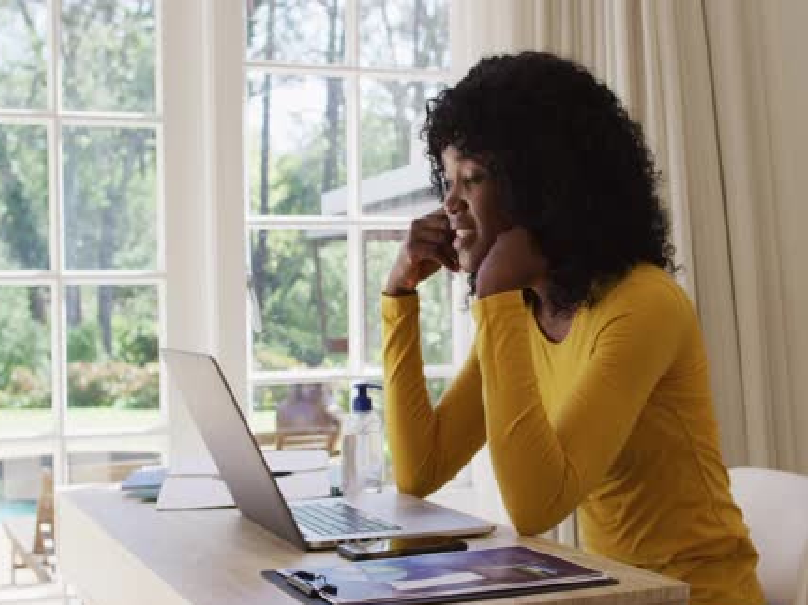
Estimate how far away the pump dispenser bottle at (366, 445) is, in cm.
192.4
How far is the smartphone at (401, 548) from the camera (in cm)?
144.0
